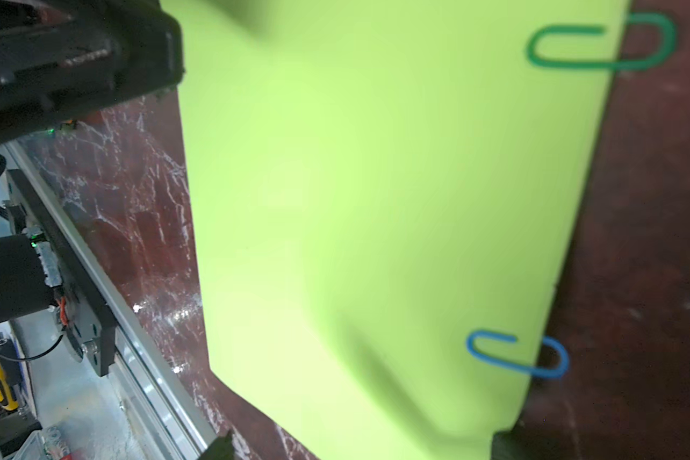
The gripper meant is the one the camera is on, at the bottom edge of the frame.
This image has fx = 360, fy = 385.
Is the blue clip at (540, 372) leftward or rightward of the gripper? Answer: Right
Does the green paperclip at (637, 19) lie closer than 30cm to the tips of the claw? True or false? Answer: True
